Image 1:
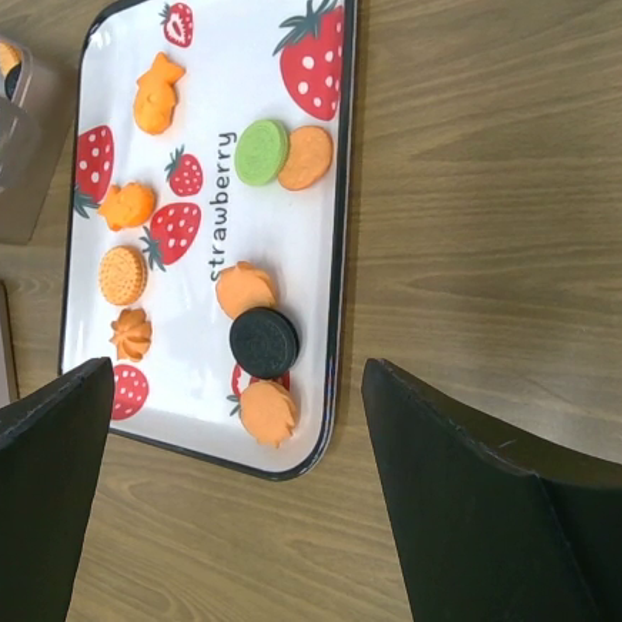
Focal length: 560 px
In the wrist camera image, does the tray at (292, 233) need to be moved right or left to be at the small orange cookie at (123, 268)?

left

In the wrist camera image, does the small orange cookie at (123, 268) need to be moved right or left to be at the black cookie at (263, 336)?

right

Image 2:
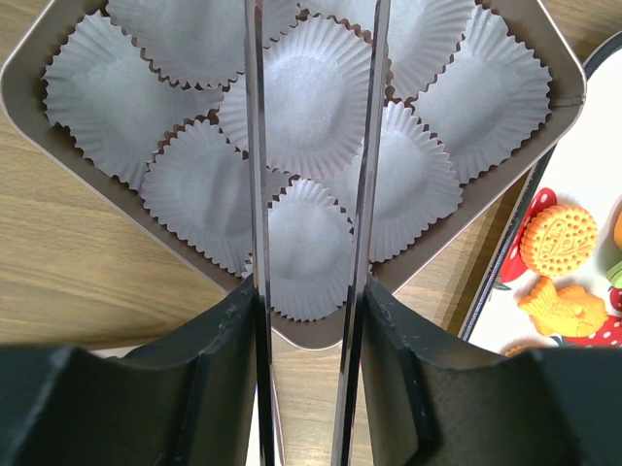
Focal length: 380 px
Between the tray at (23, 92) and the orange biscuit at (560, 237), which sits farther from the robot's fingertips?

the orange biscuit

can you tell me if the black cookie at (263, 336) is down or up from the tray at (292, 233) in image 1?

down

